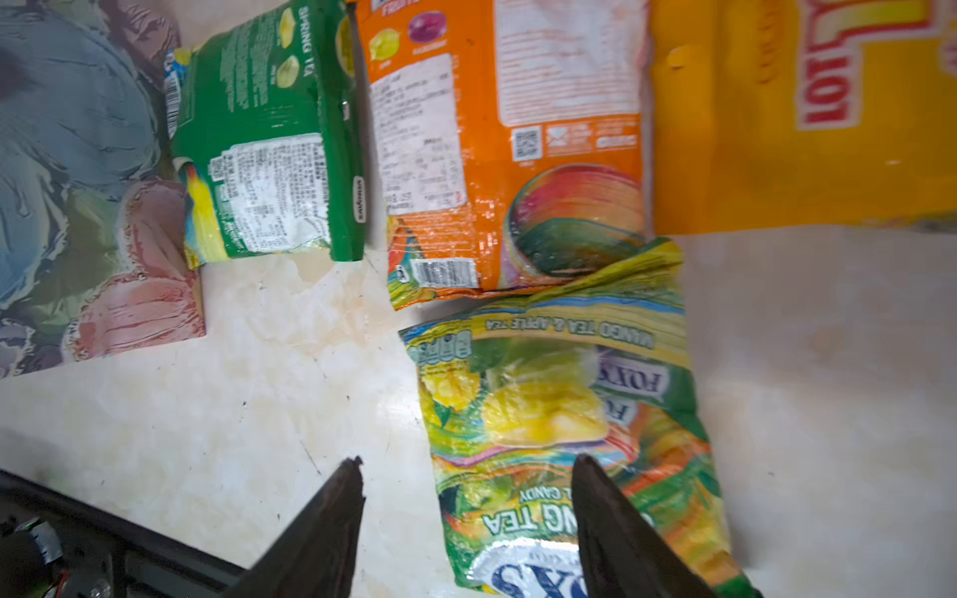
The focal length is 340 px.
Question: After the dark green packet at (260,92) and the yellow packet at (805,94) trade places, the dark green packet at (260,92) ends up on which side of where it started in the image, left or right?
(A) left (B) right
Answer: (B) right

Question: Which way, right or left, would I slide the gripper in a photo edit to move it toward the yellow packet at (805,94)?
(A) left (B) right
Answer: (B) right

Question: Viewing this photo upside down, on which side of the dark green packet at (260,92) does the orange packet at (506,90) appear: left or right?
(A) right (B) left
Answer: (B) left

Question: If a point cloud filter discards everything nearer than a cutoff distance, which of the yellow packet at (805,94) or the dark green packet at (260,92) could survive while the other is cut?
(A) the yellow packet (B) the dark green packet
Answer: (B) the dark green packet

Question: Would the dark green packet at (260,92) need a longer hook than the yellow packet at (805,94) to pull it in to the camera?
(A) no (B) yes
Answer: (B) yes

